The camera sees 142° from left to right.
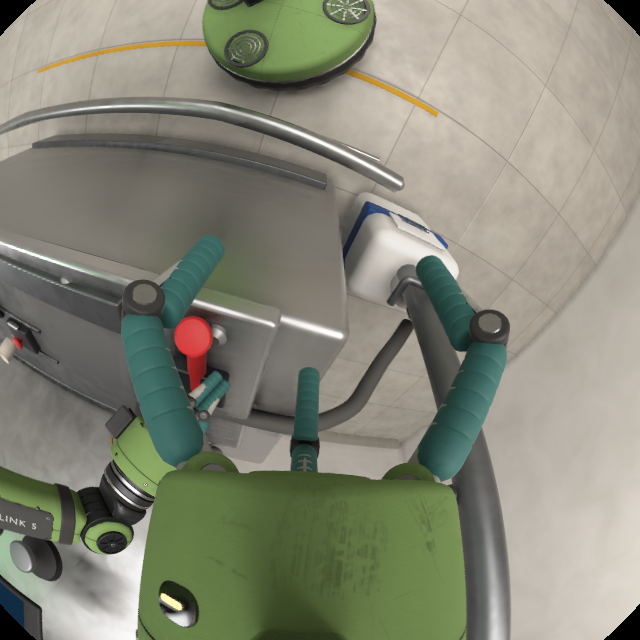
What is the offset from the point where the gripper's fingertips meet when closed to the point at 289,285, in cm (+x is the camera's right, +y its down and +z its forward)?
(-4.2, -4.1, 23.5)

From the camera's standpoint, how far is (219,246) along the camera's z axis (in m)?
0.102

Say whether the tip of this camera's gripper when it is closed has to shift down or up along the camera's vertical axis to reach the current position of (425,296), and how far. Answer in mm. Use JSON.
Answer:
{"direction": "up", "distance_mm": 47}

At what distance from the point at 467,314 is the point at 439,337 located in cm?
44.0

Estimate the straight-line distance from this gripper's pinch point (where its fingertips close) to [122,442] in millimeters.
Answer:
237

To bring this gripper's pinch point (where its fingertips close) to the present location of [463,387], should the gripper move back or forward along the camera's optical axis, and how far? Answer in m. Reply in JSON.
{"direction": "back", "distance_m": 0.068}

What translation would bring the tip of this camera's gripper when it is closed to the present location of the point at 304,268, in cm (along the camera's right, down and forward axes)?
(-2.3, -7.5, 28.1)

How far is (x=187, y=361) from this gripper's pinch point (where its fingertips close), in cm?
24.0

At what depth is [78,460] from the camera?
0.375 meters

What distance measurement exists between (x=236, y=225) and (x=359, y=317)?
1106 mm

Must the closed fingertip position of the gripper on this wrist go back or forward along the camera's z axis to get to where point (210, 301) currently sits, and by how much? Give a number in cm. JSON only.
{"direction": "forward", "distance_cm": 13.3}

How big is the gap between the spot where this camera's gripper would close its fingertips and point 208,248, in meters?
0.059

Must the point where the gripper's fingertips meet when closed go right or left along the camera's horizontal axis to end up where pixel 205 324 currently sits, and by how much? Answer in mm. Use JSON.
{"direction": "left", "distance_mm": 120}

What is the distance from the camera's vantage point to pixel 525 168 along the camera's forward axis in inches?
31.12

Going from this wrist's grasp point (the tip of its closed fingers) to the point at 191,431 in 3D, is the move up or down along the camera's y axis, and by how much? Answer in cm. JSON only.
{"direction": "down", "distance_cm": 3.5}

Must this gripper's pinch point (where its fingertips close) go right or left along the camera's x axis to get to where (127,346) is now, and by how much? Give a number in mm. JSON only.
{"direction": "left", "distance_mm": 50}

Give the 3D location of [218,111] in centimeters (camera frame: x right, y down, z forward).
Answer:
(-23.9, -49.1, 43.4)

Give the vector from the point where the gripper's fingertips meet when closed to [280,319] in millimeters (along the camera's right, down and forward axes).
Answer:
(-43, 8, 161)

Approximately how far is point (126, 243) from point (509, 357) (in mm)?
2374

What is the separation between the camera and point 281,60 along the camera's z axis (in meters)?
0.470
